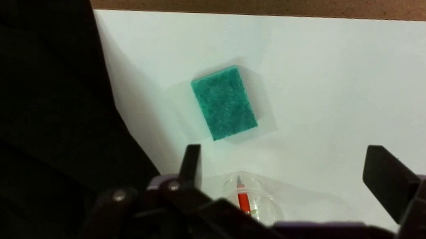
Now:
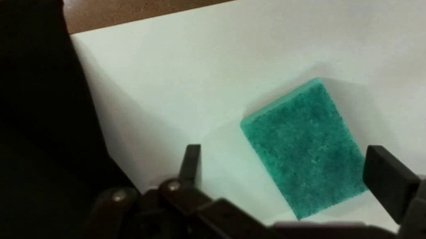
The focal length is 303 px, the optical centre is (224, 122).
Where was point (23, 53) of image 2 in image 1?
[62, 15]
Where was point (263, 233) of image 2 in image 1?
on the gripper
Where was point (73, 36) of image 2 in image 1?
[94, 10]
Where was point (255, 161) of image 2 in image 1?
[195, 105]
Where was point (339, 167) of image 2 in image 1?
[239, 114]
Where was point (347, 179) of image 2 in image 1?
[242, 121]
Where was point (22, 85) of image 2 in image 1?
[58, 36]
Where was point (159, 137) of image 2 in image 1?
[140, 82]
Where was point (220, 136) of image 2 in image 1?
[177, 88]
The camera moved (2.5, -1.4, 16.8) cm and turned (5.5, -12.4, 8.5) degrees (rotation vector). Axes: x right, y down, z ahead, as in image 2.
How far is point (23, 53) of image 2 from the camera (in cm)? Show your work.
In image 1: (62, 15)
Lens distortion: small
Corrected for the turn = (62, 15) rotated by (-5.5, 12.4, -8.5) degrees = (131, 72)
Shift in x = 131 - 23 = 108 px
Pixels from centre = 131 - 224 = -93 px
Depth = (focal length * move right - pixels from centre * move ahead) / shift = (303 * 2.5 - (-93) * 16.8) / 108 = (757.5 - (-1562.4)) / 108 = 2319.9 / 108 = 21.5 cm
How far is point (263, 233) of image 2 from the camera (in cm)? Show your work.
In image 1: it moves with the camera, so can't triangulate
Estimated depth ≈ 8.3 cm
